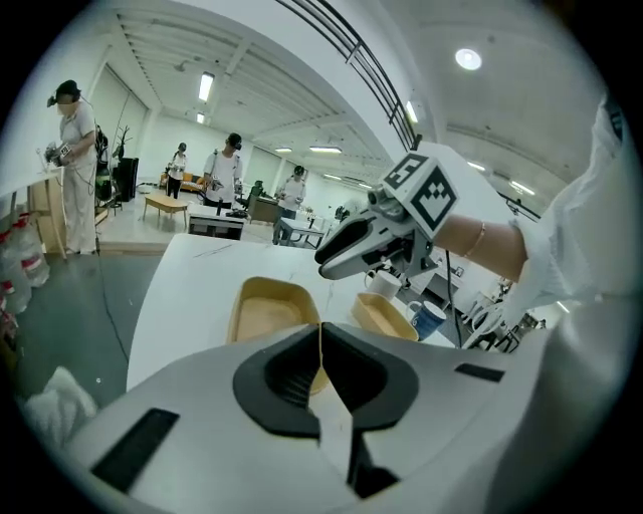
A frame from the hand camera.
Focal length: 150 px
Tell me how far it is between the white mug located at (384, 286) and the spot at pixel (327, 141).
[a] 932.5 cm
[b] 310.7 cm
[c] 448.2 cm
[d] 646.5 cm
[c] 448.2 cm

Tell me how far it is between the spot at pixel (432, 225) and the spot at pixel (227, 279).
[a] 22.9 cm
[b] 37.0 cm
[b] 37.0 cm

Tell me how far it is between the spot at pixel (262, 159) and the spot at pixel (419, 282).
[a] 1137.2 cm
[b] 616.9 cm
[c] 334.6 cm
[b] 616.9 cm

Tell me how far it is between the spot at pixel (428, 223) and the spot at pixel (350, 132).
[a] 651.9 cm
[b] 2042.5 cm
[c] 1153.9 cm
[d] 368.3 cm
[d] 368.3 cm

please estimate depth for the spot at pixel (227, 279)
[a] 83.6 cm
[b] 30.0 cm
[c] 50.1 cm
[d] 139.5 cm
[b] 30.0 cm

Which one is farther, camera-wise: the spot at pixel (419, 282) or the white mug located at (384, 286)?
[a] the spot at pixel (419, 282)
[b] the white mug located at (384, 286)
[a] the spot at pixel (419, 282)

